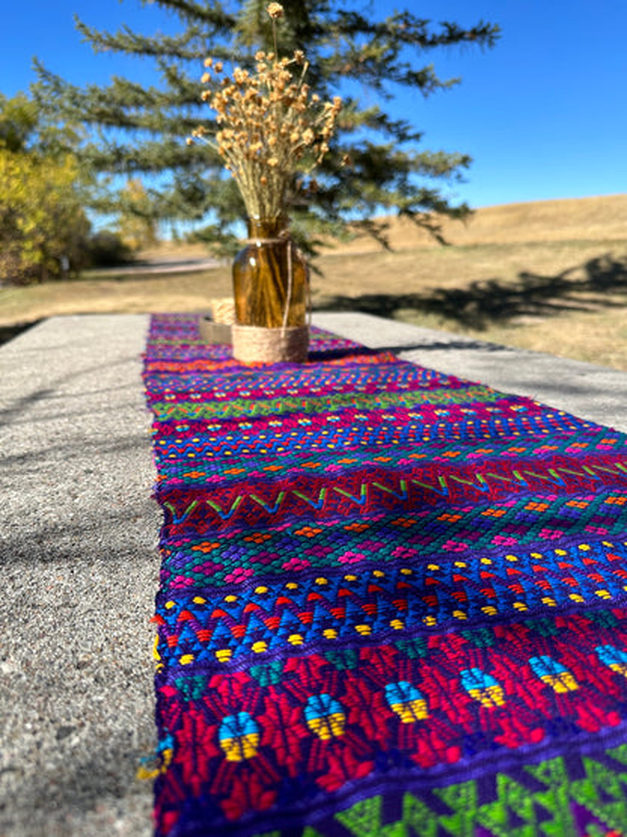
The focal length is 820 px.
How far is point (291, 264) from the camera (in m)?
0.904
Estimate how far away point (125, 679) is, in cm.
44.0
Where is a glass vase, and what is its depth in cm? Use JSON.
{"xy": [270, 278], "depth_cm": 90.3}
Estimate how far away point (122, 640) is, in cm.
46.0
